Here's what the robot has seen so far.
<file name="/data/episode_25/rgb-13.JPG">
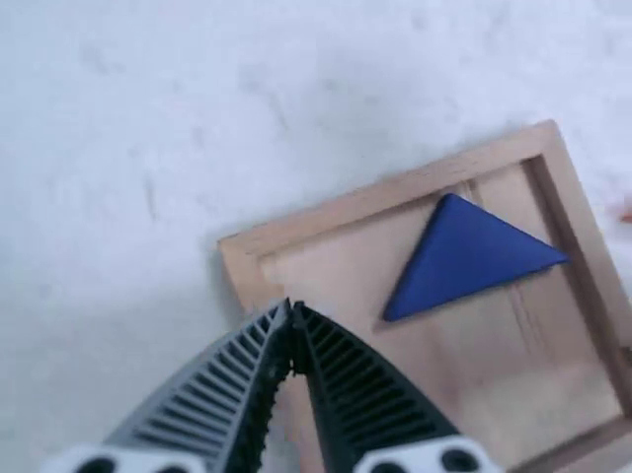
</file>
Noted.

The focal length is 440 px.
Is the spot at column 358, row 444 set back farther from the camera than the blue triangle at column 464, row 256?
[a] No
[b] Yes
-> a
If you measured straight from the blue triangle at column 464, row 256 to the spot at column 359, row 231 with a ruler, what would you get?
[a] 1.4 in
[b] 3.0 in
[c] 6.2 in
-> a
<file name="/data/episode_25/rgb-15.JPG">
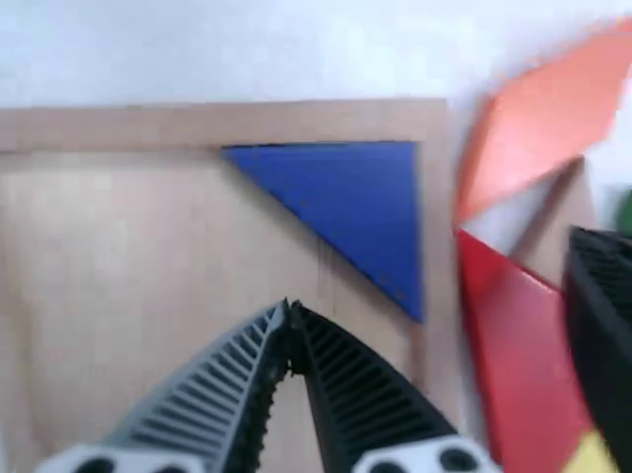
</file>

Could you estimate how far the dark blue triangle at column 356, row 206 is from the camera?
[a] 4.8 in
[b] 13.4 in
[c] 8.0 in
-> a
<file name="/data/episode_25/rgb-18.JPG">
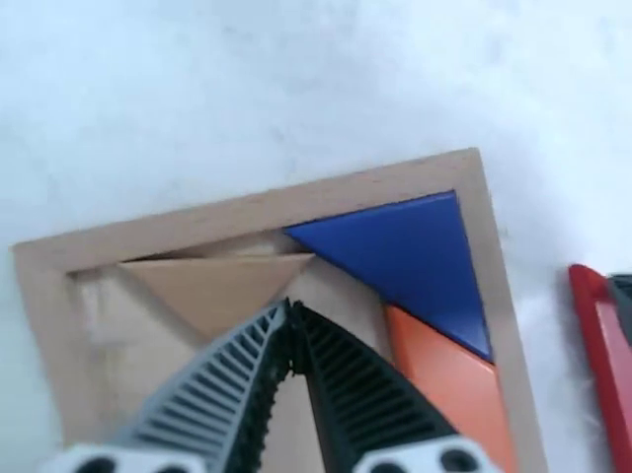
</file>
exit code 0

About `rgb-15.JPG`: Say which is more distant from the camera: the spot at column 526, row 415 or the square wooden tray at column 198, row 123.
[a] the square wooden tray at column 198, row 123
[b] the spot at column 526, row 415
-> b
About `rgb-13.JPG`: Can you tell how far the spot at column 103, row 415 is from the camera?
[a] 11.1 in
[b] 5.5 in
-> b
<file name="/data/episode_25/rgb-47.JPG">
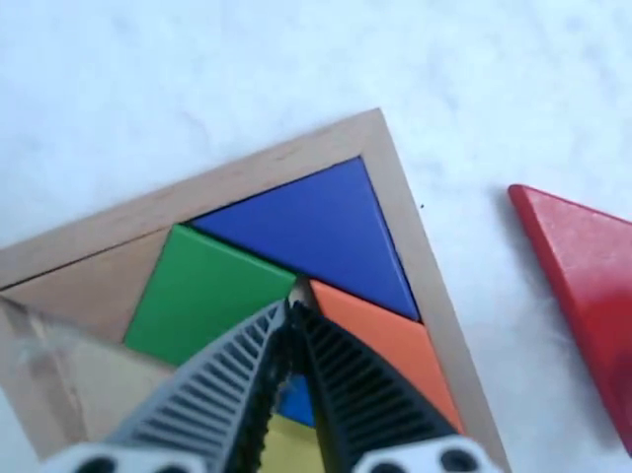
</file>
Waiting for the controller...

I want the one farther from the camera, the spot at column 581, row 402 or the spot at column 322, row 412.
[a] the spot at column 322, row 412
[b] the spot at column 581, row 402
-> b
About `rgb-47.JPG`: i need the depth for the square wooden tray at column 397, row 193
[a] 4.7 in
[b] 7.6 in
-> a
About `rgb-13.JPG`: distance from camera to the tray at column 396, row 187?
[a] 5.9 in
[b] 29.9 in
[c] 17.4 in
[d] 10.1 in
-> a
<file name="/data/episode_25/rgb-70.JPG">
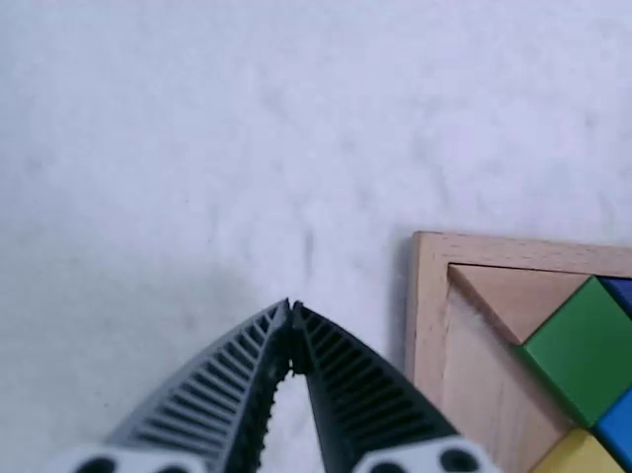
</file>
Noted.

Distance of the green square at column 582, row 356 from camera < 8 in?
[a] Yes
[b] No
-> a
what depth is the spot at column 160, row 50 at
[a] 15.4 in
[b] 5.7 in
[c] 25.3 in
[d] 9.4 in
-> b
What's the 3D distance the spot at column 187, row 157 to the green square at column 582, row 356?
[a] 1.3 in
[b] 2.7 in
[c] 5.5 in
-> c
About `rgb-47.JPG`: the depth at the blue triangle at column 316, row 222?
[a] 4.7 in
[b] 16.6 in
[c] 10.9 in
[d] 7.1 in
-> a
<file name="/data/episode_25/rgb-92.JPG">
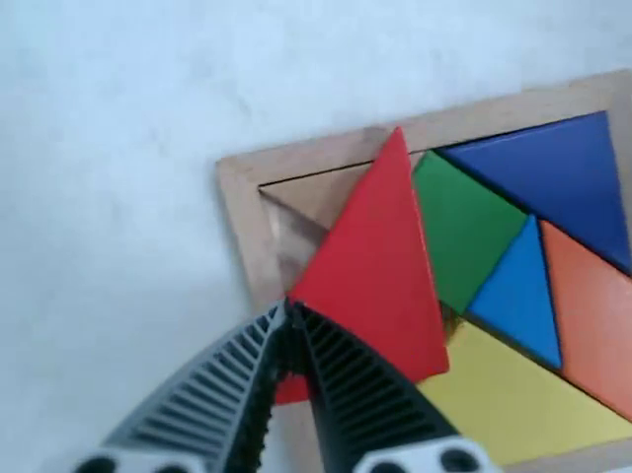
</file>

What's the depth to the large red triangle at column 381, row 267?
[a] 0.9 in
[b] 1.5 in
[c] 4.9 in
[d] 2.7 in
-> c
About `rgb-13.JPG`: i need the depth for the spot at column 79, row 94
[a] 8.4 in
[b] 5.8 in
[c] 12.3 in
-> b
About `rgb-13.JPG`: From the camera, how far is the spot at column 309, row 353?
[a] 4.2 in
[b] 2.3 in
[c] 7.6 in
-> a
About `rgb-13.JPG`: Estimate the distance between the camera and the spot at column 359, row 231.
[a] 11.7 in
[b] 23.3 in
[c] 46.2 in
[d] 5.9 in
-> d
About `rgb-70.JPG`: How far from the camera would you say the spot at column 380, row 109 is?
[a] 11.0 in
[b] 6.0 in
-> b
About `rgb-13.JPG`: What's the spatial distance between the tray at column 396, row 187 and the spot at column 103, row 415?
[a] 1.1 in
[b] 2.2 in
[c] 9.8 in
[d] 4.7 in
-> d
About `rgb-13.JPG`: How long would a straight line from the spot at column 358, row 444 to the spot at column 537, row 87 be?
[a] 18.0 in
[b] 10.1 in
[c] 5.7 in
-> c
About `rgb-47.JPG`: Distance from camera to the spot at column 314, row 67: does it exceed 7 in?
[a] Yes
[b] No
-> b
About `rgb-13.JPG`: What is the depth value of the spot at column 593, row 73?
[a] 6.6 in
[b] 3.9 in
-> a
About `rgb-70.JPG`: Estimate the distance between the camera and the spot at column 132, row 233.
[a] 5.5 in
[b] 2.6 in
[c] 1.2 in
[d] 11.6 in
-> a
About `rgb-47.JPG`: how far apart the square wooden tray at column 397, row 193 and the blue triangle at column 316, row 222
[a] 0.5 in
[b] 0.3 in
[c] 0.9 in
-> c
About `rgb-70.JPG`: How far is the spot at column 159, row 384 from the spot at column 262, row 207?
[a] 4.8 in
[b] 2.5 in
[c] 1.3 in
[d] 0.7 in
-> b
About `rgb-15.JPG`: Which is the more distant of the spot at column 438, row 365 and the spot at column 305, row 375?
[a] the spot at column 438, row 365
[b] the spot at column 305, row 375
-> a
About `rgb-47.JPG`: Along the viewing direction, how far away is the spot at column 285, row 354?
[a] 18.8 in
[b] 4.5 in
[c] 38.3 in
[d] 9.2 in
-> b
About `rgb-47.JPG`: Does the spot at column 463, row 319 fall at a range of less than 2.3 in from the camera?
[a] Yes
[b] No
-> b
